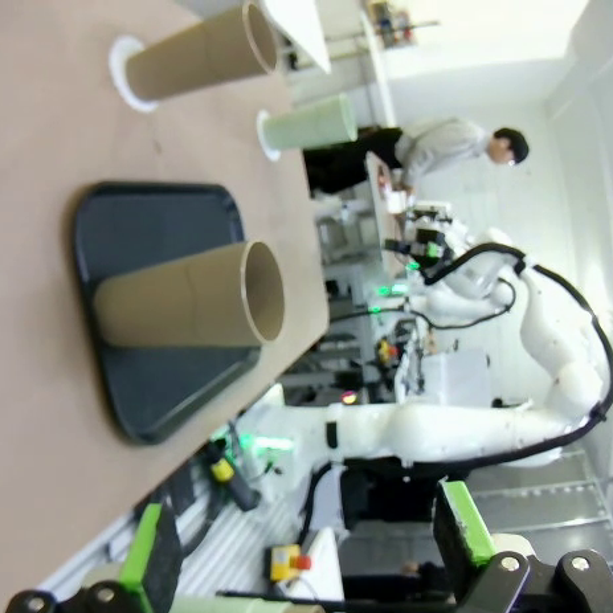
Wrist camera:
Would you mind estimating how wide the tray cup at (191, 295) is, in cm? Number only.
7.4
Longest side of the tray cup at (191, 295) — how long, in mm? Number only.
170
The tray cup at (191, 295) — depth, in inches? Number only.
14.3
